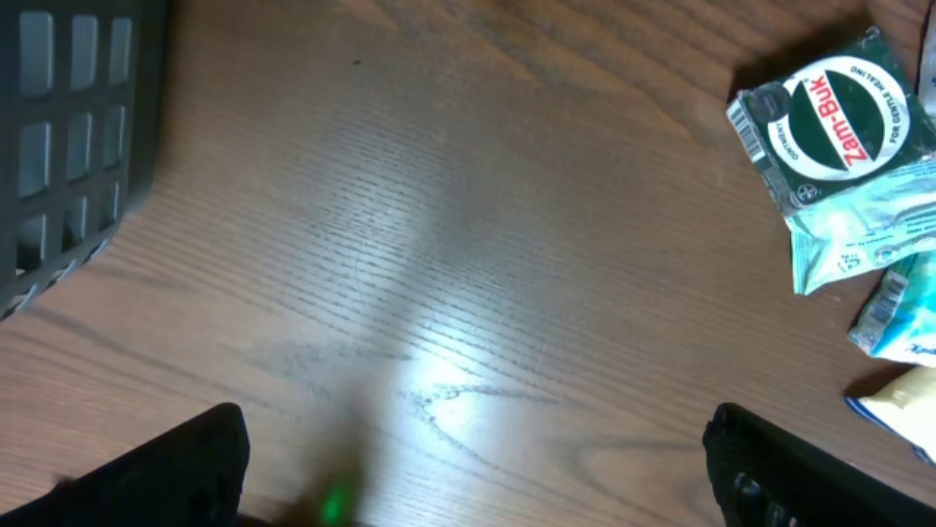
* **fingertip advance needed to reach the teal packet at pixel (892, 331):** 15.1 cm
* **the teal packet at pixel (892, 331) horizontal side vs hand:** right
